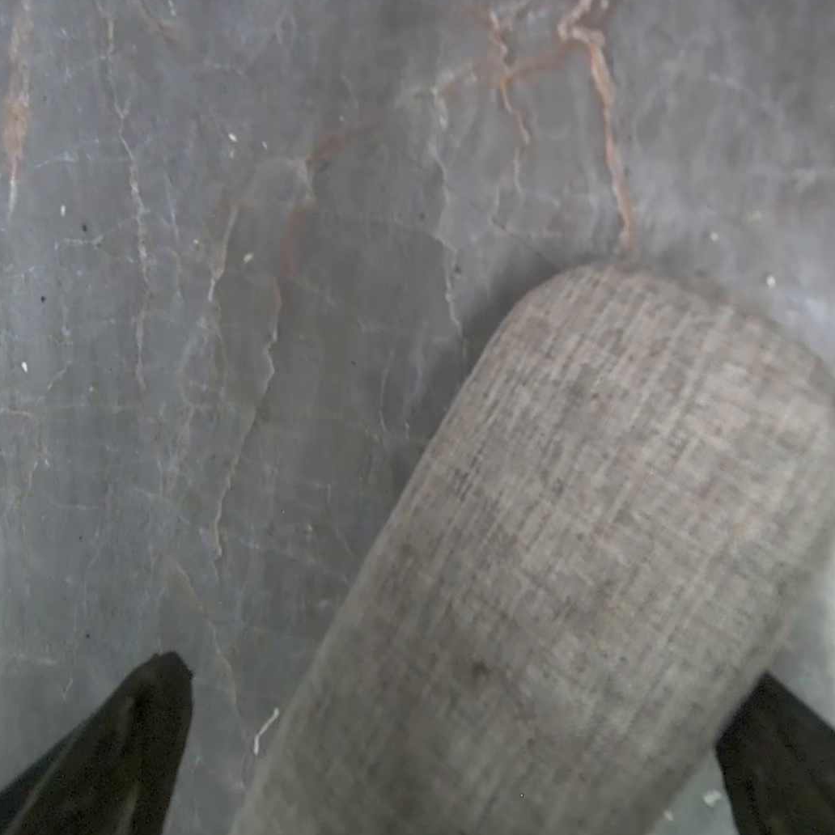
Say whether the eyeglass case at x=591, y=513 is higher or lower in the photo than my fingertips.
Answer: In the photo, the eyeglass case at x=591, y=513 appears higher than the fingertips.
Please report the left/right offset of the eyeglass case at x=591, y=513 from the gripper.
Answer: Just about 2 cm to the right.
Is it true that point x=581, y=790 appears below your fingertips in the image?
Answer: Yes.
